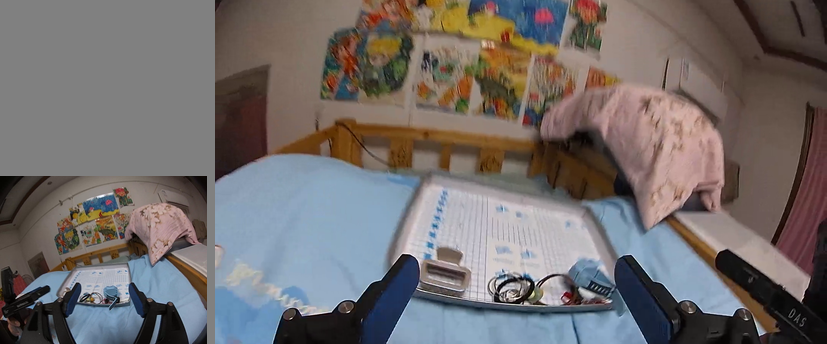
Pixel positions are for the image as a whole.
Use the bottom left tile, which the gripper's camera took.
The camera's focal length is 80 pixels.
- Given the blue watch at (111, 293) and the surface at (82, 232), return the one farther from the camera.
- The surface at (82, 232)
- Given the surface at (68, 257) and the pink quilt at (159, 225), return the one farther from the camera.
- The surface at (68, 257)
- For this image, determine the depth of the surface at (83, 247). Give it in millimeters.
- 1217 millimeters
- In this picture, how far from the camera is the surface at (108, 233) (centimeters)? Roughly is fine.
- 110 centimeters
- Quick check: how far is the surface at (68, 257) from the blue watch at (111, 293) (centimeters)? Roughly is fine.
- 125 centimeters
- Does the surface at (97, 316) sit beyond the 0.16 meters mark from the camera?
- Yes
